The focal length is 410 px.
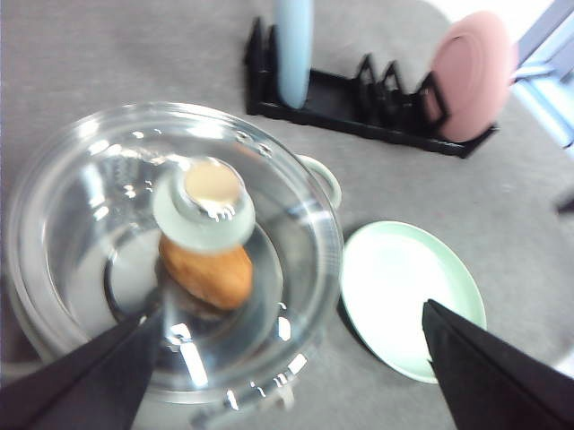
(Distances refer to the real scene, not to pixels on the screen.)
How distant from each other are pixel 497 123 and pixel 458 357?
87.1cm

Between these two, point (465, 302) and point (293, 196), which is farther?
point (465, 302)

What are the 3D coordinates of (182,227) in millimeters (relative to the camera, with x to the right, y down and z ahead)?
(-79, 9, 277)

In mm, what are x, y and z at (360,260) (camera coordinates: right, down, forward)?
(81, 61, 537)

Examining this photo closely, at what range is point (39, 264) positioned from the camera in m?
0.266

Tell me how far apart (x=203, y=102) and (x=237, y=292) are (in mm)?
333

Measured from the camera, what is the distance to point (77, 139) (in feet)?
1.028

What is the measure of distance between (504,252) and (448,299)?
0.164 meters

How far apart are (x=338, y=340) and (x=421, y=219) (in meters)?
0.248

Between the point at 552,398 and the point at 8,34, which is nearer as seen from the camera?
the point at 552,398

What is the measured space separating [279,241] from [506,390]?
1.159ft

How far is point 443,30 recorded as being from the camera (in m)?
1.005

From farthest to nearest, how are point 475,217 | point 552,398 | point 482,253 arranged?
point 475,217 > point 482,253 > point 552,398

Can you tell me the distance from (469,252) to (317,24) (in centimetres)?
52.4

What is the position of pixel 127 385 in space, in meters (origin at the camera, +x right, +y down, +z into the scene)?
(-0.043, 0.043, 0.102)

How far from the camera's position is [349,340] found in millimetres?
471

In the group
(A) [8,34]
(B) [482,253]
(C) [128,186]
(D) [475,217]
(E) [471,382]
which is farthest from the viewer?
(D) [475,217]

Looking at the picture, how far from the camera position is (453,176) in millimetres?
703

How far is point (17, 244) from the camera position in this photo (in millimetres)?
261

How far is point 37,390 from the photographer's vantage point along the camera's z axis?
0.078 m

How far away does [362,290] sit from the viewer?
51.2cm

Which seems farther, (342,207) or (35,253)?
(342,207)

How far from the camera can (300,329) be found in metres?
0.316
